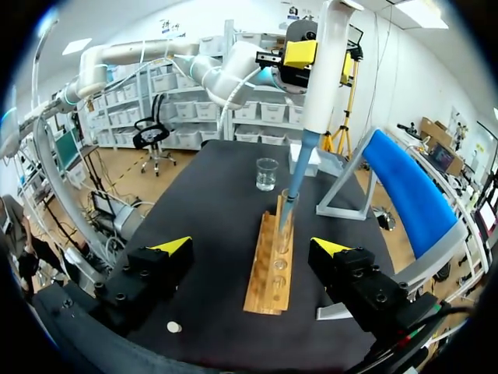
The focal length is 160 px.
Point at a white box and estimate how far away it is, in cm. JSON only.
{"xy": [272, 112], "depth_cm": 171.3}
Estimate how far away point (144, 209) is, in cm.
135.9
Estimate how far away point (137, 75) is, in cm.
153.9
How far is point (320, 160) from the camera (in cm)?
61.8
